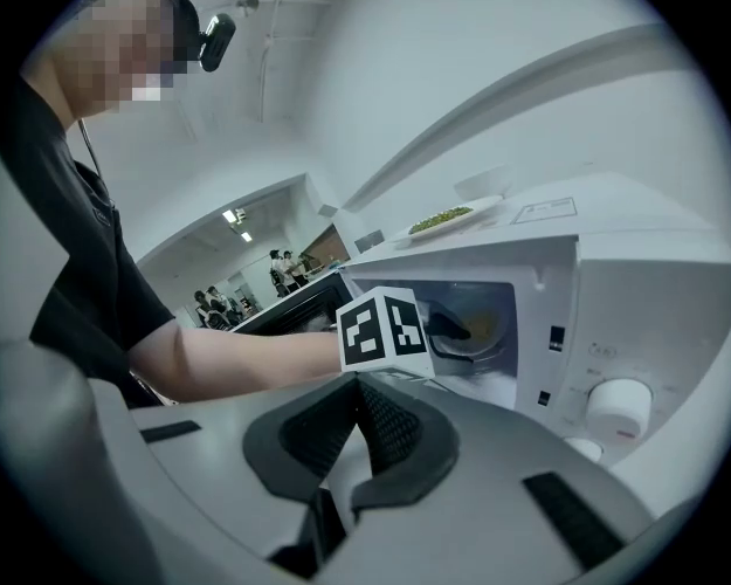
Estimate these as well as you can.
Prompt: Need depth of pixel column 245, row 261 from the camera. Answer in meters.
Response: 4.822 meters

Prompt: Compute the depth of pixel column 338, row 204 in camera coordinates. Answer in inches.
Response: 88.5 inches

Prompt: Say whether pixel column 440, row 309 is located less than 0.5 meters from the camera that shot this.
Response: yes

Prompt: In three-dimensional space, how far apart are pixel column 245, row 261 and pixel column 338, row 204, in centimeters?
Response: 426.0 centimeters

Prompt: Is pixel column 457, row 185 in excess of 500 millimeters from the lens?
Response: no

